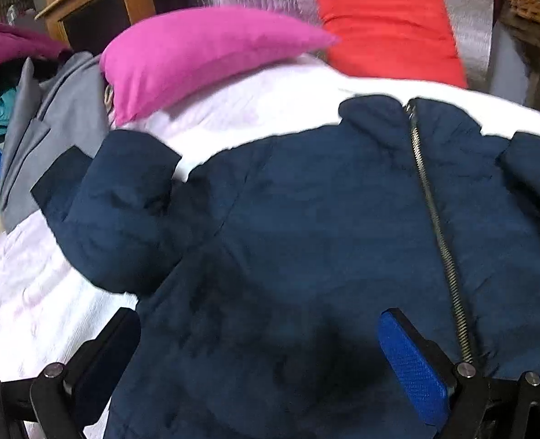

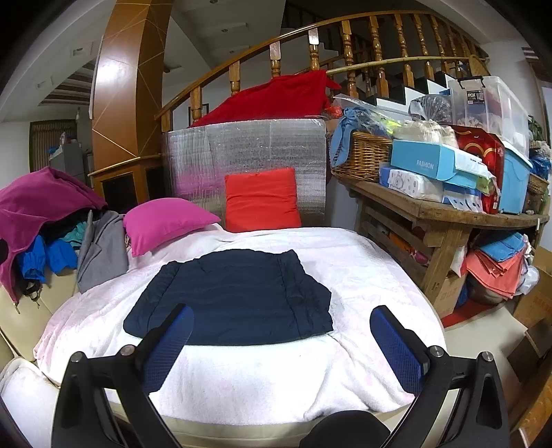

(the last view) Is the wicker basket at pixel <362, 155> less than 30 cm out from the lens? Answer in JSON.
{"answer": false}
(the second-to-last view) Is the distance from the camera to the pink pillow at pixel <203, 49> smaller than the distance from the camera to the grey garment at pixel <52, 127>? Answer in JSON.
{"answer": true}
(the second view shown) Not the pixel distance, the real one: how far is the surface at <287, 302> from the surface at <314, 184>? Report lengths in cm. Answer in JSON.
{"answer_cm": 92.9}
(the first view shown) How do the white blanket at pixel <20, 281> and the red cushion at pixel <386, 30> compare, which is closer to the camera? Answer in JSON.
{"answer": "white blanket"}
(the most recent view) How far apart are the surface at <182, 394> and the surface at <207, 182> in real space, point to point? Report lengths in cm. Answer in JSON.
{"answer_cm": 114.9}
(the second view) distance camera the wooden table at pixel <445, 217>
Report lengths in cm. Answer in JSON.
{"answer_cm": 50.2}
